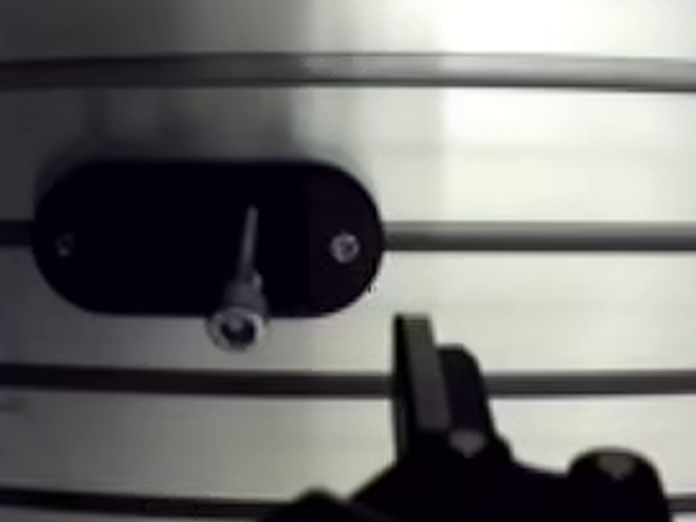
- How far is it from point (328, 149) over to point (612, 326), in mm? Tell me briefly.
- approx 105mm
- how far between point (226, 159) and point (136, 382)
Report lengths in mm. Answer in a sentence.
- It's about 83mm.
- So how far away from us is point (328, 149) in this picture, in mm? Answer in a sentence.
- The depth is 281mm.
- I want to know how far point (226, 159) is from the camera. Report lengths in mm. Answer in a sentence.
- Its depth is about 282mm.
